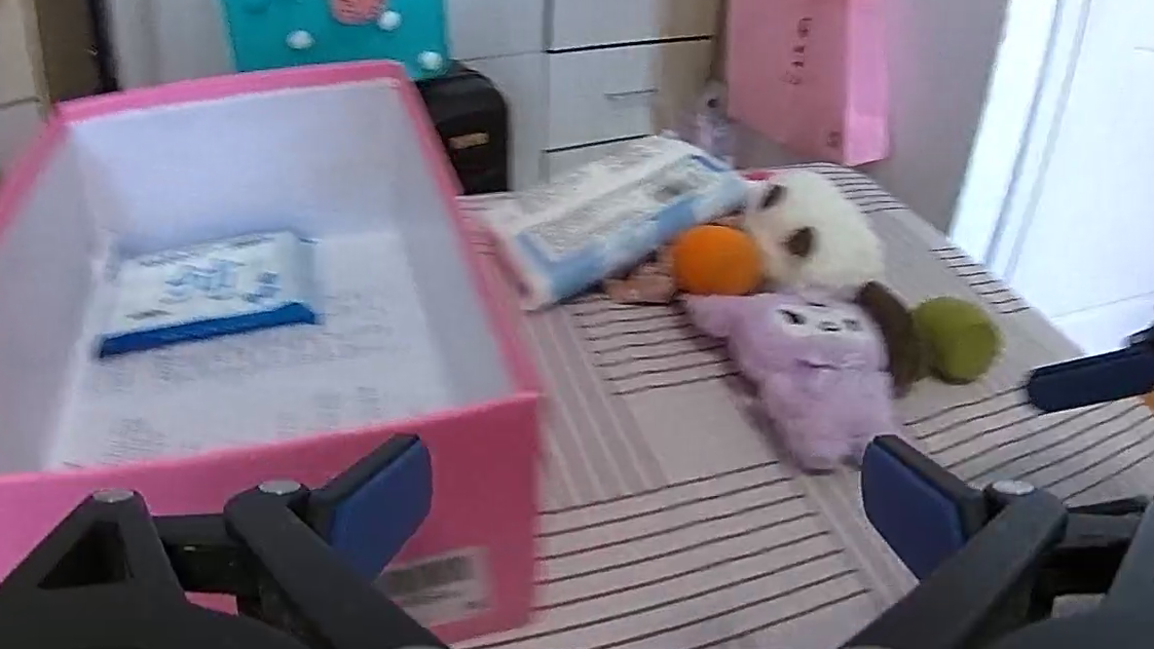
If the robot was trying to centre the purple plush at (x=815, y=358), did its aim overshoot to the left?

yes

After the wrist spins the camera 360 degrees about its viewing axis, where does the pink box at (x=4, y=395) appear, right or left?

left

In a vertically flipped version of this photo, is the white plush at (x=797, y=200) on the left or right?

right

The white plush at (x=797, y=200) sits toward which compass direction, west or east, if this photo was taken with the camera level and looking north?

east

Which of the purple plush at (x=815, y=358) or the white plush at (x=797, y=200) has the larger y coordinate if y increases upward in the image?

the white plush

